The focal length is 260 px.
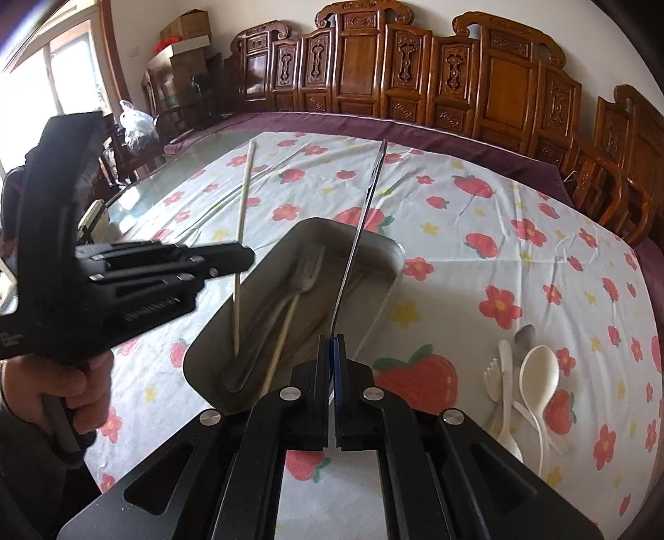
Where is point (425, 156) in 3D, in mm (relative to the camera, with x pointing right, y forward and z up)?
(203, 474, 264)

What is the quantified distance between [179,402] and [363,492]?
19.2 cm

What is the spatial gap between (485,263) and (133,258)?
1.186 feet

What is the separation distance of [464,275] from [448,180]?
0.231m

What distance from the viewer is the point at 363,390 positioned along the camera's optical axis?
82mm

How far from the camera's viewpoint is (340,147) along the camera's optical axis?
20.57 inches

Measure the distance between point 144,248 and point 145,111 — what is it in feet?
6.444

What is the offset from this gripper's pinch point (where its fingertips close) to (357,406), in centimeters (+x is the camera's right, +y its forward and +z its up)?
(0.8, -5.3, -0.5)

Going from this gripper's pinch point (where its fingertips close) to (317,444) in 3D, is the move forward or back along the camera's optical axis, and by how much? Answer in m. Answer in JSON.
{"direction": "back", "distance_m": 0.063}

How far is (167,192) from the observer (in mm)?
500

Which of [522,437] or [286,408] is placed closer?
[286,408]

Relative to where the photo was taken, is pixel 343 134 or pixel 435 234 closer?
pixel 435 234

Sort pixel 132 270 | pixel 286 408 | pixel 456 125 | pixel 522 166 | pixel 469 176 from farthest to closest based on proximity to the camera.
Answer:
pixel 456 125 → pixel 522 166 → pixel 469 176 → pixel 132 270 → pixel 286 408

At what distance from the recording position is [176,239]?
37.0 centimetres

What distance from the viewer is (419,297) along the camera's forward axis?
0.860 ft

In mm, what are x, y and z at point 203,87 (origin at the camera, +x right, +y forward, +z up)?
(-828, 1153, 1253)

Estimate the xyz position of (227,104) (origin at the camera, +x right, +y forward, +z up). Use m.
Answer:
(-0.746, 1.417, 1.269)

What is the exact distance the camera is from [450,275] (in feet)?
0.906

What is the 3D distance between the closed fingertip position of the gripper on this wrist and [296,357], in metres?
0.113

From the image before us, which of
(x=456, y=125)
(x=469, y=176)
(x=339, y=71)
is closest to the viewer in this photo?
(x=469, y=176)

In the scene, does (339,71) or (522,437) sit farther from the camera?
(339,71)

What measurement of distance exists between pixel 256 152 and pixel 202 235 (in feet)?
1.040

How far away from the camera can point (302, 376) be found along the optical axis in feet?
0.304

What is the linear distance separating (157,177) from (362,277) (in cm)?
69.8

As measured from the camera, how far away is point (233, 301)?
0.702 feet

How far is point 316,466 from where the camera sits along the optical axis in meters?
0.167

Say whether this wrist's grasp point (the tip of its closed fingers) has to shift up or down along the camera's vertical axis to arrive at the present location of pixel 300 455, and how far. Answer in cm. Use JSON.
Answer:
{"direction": "down", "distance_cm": 10.7}
